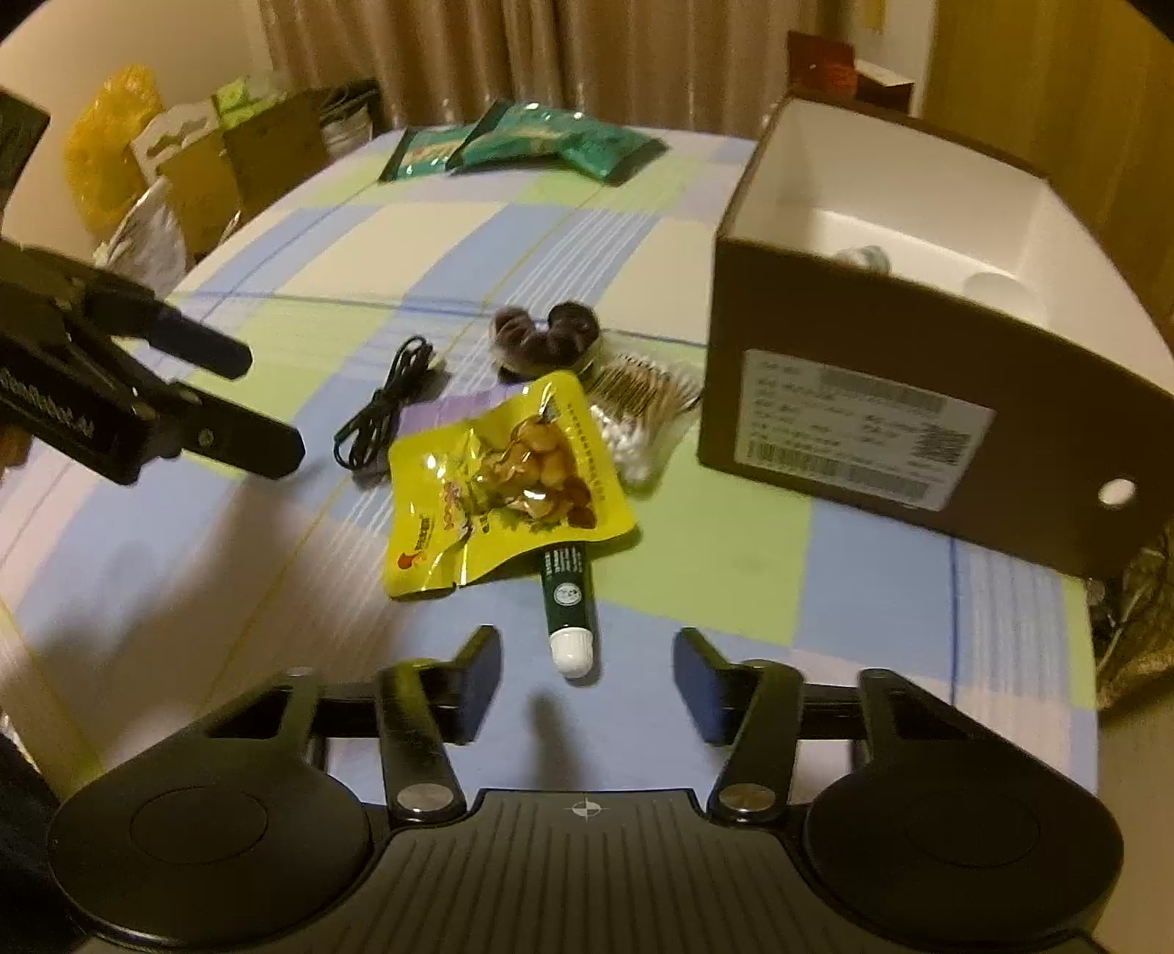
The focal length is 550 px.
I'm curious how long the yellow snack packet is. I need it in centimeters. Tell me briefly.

Around 10.3 cm, longest side.

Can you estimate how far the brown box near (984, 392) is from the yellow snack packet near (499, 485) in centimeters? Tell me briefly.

The distance is about 19.6 cm.

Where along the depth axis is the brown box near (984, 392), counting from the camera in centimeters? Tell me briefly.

15.8 cm from the camera.

